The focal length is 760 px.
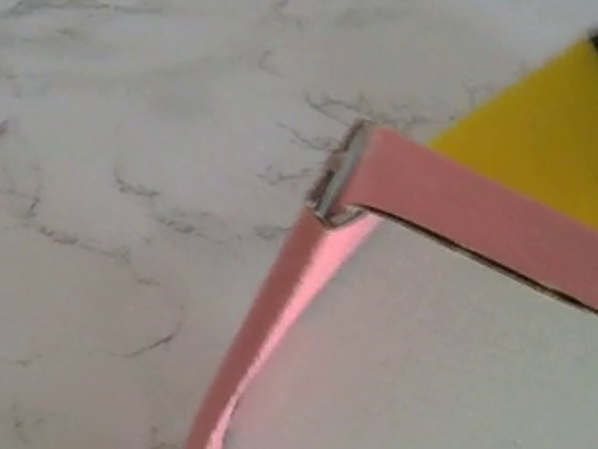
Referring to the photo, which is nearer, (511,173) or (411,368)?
(411,368)

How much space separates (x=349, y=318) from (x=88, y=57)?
8.40 inches

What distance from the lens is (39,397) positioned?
0.205 meters

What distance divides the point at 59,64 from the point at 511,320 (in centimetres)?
22.8

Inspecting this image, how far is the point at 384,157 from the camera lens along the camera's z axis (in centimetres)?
11.0

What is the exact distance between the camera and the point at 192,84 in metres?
0.315

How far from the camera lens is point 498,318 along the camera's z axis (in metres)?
0.124

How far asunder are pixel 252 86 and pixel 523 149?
17.7cm

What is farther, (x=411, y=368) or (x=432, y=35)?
(x=432, y=35)

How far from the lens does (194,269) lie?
253mm

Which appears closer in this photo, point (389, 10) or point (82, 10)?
point (82, 10)

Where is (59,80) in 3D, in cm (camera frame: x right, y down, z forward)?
(-9.1, -5.4, 29.0)

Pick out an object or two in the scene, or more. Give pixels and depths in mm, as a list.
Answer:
- box (482, 434): 142 mm

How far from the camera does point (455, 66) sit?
39.2 cm

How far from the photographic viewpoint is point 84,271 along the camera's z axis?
0.237m

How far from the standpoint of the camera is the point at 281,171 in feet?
0.978

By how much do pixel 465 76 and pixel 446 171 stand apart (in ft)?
0.948

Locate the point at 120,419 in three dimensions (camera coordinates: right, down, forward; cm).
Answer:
(-5.0, 5.5, 20.9)
